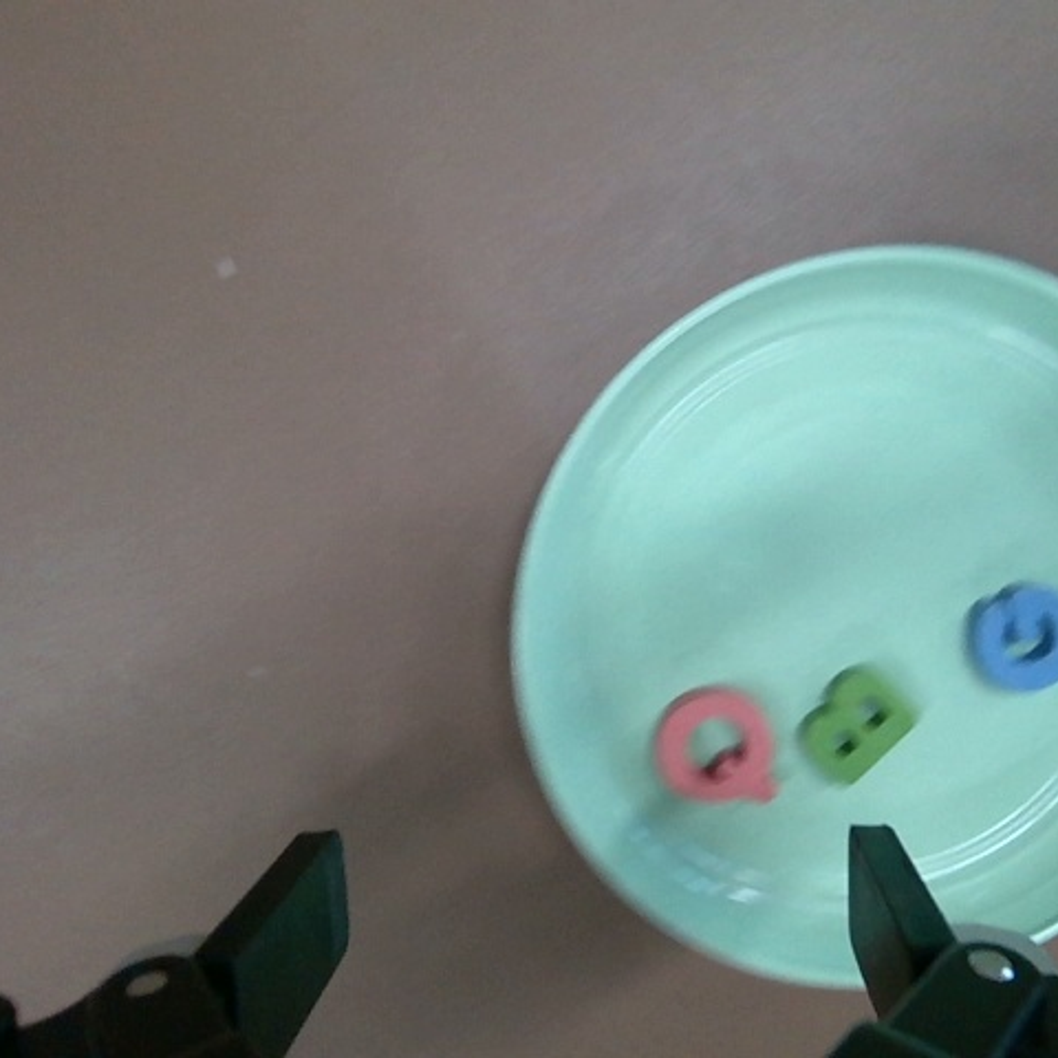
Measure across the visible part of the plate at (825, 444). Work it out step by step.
Physical size ≈ 19.1 cm
Edges: (794, 265), (961, 921)
Size in pixels = √((961 - 794)² + (921 - 265)²) = 677 px
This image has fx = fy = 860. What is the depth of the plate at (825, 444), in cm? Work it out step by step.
Distance = focal length × physical size / size in pixels = 860 × 19.1 / 677 = 24.3 cm
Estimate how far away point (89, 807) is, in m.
0.24
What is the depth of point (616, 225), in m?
0.23
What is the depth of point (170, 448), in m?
0.23
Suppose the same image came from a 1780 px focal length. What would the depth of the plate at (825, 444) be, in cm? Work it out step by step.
Distance = focal length × physical size / size in pixels = 1780 × 19.1 / 677 = 50.2 cm
